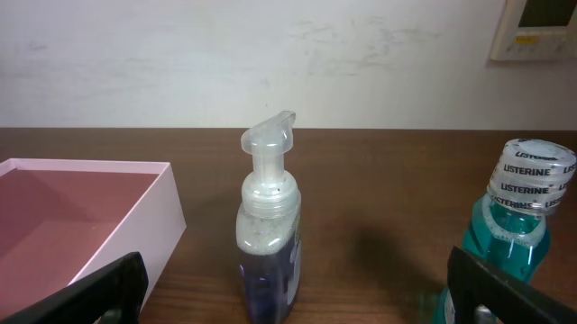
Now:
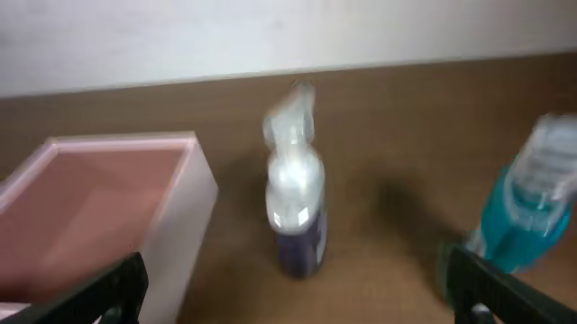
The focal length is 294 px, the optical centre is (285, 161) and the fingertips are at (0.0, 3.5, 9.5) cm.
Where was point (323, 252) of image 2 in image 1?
[294, 294]
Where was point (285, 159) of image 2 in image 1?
[260, 171]
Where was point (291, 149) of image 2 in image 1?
[268, 163]
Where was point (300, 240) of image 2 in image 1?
[271, 272]
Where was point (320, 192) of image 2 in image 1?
[295, 214]
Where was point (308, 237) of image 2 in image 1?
[280, 265]
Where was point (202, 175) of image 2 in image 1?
[170, 204]
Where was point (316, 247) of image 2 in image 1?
[288, 284]
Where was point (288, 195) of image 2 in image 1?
[261, 210]
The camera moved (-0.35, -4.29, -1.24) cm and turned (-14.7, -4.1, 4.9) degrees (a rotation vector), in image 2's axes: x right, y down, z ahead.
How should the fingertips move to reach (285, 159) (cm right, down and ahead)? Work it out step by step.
Same point in image 1: (260, 171)
Lens distortion: small
With the camera's turn undone = (260, 171) rotated by (14.7, 4.1, -4.9) degrees = (279, 96)
Parallax in y = 96 - 159 = -63 px
Pixels from centre = 96 - 161 = -65 px
Depth = (focal length · move down - pixels from centre · move ahead) / parallax = (294 · (-4.29) - (-65) · (-1.24)) / (-63) = (-1261.26 - 80.6) / (-63) = -1341.86 / (-63) = 21.3 cm
Right of the camera = (x - centre x) · depth / focal length = (285 - 285) · 21.3 / 294 = 0.0 cm
Down from the camera = (y - centre y) · depth / focal length = (159 - 161) · 21.3 / 294 = -0.1 cm
Offset = (right, down, depth) - fingertips = (0.0, -0.1, 21.3) - (0.0, 3.5, 9.5) = (0.0, -3.6, 11.8) cm
Between the fingers? no
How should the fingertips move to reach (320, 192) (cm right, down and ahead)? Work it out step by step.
Same point in image 1: (295, 214)
Lens distortion: small
With the camera's turn undone = (295, 214) rotated by (14.7, 4.1, -4.9) degrees = (317, 136)
Parallax in y = 136 - 192 = -56 px
Pixels from centre = 136 - 161 = -25 px
Depth = (focal length · move down - pixels from centre · move ahead) / parallax = (294 · (-4.29) - (-25) · (-1.24)) / (-56) = (-1261.26 - 31) / (-56) = -1292.26 / (-56) = 23.1 cm
Right of the camera = (x - centre x) · depth / focal length = (320 - 285) · 23.1 / 294 = 2.8 cm
Down from the camera = (y - centre y) · depth / focal length = (192 - 161) · 23.1 / 294 = 2.4 cm
Offset = (right, down, depth) - fingertips = (2.8, 2.4, 23.1) - (0.0, 3.5, 9.5) = (2.8, -1.1, 13.6) cm
Between the fingers? no
